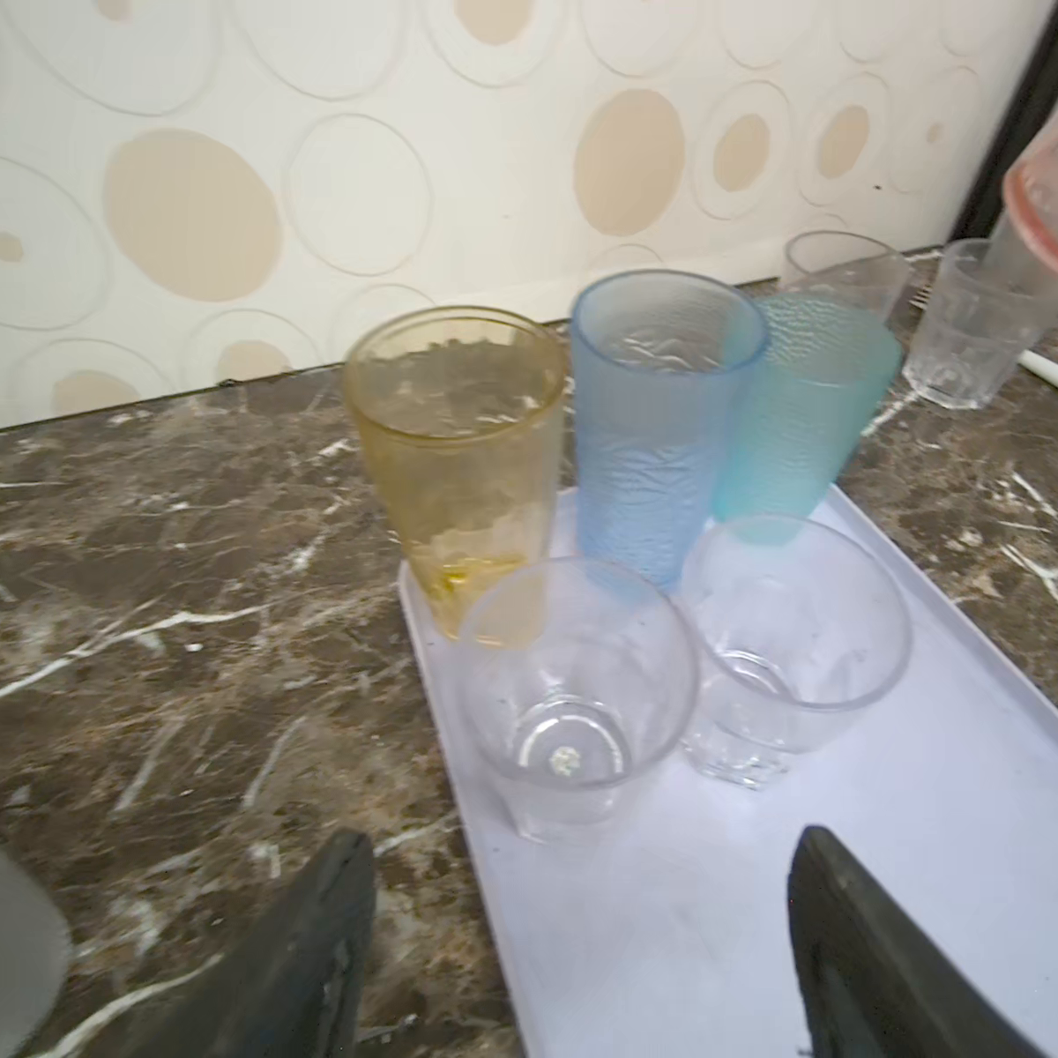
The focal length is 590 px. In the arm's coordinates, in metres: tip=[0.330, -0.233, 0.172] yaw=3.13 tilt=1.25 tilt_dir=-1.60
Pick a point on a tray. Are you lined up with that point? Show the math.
Tray: at (1034, 865)
Going straight down, the gripper lands at: (554, 1029)
Offset right in the image: about 0.199 m
Offset up in the image: about 0.048 m
Image right, in the arm's axes = (cos(yaw), sin(yaw)) = (cos(3.13), sin(3.13)) = (-1.000, 0.012)
Image up, in the arm's axes = (-sin(yaw), cos(yaw)) = (-0.012, -1.000)
Move = offset right * image right + offset up * image up = 0.199 * (-1.000, 0.012) + 0.048 * (-0.012, -1.000) = (-0.200, -0.046) m
New position = tip + move = (0.330, -0.233) + (-0.200, -0.046) = (0.130, -0.279) m
Length of the move = sqrt((-0.200)^2 + (-0.046)^2) = 0.205 m
Lined up (within 0.02 m)? 0.205 >= 0.02, so no
